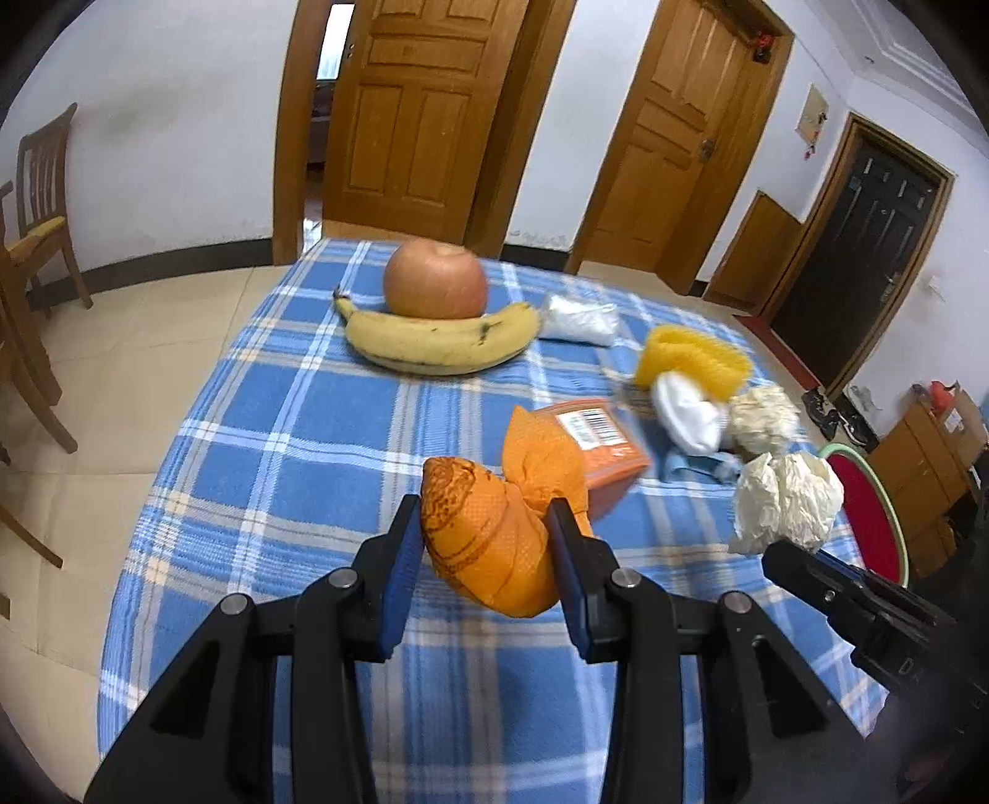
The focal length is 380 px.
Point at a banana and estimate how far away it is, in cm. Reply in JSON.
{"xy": [439, 347], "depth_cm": 21.8}
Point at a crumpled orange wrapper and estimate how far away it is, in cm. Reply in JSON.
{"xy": [489, 538], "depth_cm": 10.0}
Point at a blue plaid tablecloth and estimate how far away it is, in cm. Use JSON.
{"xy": [260, 446], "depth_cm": 17.3}
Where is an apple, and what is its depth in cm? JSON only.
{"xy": [434, 282], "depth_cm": 22.8}
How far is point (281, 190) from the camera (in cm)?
108.3
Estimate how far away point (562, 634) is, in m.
0.15
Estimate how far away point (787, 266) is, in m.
2.05
